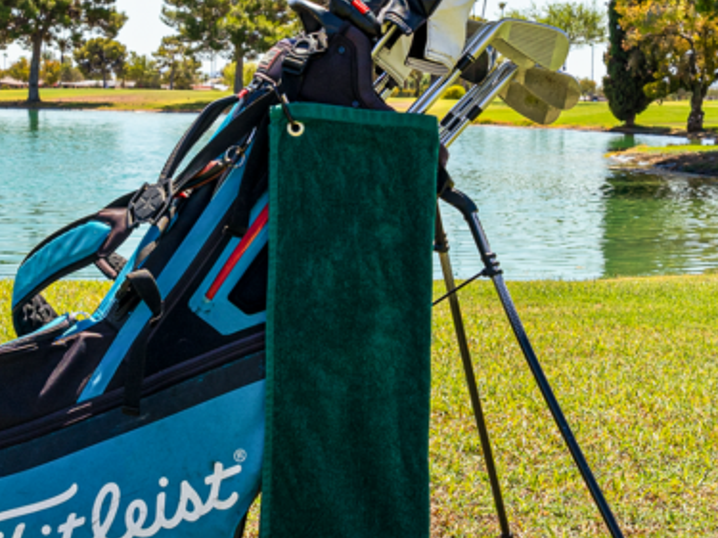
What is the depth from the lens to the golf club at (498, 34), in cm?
226.8
